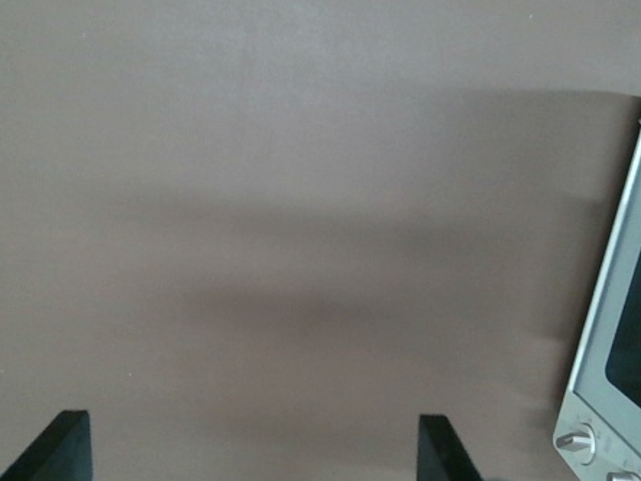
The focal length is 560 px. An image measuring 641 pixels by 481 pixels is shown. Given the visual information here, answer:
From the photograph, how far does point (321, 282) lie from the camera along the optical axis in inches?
22.31

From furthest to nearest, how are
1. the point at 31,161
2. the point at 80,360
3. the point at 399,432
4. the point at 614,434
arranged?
the point at 399,432 > the point at 80,360 > the point at 31,161 > the point at 614,434

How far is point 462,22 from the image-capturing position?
520 millimetres

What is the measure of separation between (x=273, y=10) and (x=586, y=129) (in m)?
0.323

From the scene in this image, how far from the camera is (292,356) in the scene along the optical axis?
58.2cm

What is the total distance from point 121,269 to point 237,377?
16.4 centimetres

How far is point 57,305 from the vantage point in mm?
557

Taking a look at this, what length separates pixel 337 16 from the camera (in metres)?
0.513

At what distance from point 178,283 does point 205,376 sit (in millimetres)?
104

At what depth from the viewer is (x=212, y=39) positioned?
1.676 feet

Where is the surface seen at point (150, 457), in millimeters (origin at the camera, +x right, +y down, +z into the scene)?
(-183, 234, 598)

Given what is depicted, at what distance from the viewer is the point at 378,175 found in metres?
0.546

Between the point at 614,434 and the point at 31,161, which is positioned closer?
the point at 614,434

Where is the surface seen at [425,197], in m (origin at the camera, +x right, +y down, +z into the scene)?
(0.103, -0.043, 0.553)

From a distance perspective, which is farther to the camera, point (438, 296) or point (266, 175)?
point (438, 296)

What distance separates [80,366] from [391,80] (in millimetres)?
429

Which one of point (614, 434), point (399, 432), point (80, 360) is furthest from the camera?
point (399, 432)

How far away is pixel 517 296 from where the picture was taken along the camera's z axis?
580 millimetres

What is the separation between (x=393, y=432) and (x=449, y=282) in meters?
0.176

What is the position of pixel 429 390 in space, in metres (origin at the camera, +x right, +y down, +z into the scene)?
(0.115, 0.159, 0.598)

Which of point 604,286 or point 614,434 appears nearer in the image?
point 614,434

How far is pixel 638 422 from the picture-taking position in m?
0.466

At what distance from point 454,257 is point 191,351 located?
286 millimetres
